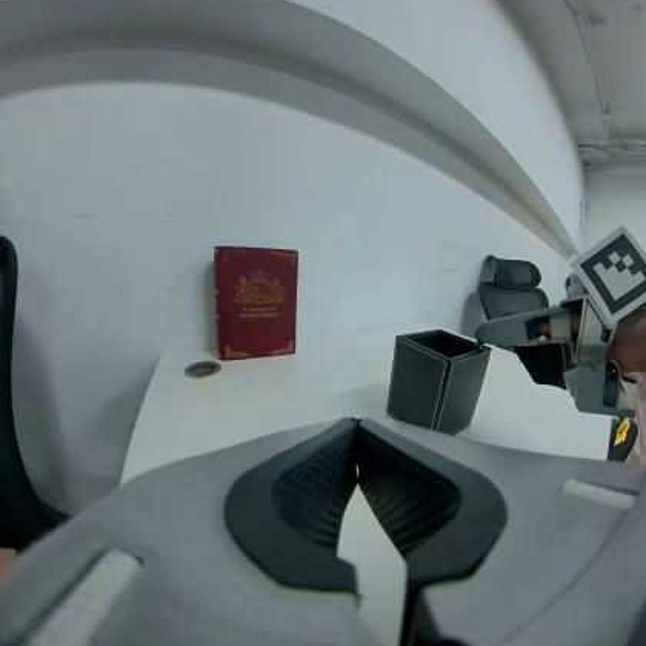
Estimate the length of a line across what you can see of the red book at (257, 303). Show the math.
Real size ~ 15.6 cm
Edges: (216, 303), (296, 303)
Size in the image = 296 - 216 = 80 px
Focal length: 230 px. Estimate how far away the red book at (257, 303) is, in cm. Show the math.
Depth = focal length * real size / size in the image = 230 * 15.6 / 80 = 44.9 cm
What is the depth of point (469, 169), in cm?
86.7
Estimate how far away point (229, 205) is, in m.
0.422
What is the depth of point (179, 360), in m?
0.390
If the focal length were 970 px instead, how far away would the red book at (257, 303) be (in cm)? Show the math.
Depth = focal length * real size / size in the image = 970 * 15.6 / 80 = 189.2 cm
